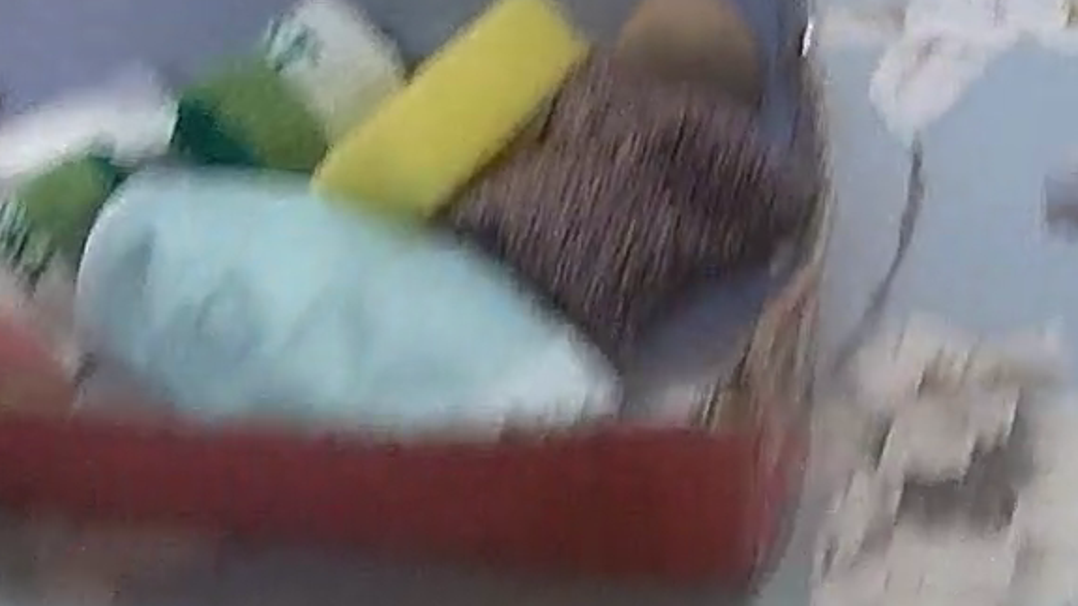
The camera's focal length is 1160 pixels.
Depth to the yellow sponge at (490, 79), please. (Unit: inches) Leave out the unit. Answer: 10.3
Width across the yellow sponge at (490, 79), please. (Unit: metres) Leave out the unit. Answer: 0.027
